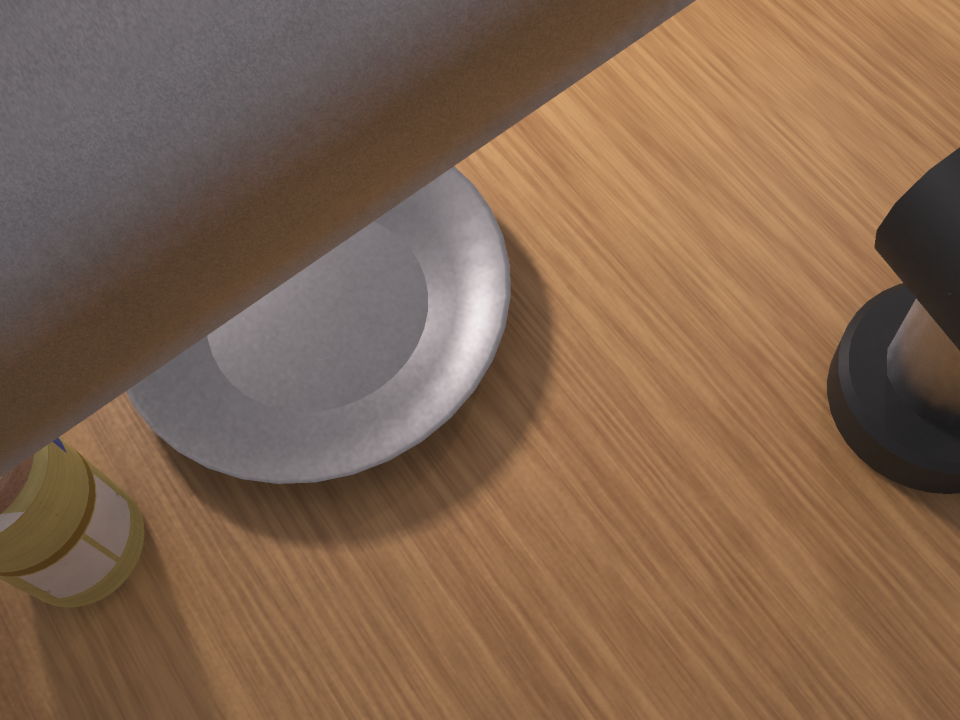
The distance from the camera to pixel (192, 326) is 5.5 inches.
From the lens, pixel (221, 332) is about 23.3 inches away.
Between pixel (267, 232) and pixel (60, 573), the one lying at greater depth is pixel (60, 573).
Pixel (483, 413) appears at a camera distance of 22.2 inches.
